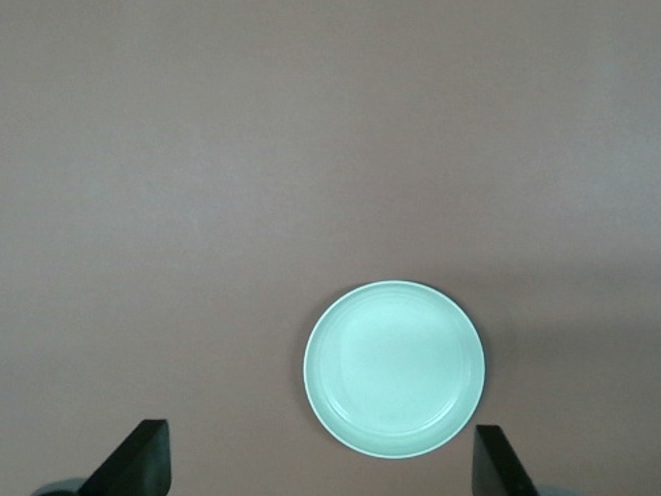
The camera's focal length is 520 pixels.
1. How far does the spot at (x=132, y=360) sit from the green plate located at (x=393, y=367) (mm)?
302 mm
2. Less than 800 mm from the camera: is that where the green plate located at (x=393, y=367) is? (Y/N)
Y
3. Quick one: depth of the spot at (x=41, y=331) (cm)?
61.0 cm
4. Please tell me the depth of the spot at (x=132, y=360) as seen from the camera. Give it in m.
0.606 m
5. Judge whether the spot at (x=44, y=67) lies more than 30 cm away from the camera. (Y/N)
Y
